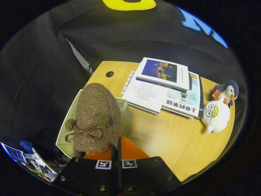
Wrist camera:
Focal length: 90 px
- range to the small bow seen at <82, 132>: 10.0 centimeters.
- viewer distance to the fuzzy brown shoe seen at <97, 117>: 11.2 centimeters.
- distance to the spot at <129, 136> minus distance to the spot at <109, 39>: -13.1 centimeters.
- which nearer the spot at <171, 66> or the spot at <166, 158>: The spot at <166, 158>.
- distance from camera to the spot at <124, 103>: 25.0 centimeters.
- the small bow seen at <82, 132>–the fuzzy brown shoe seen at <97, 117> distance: 3.2 centimeters.
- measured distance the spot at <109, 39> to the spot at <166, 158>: 85.9 centimeters.
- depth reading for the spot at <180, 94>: 33.8 centimeters.
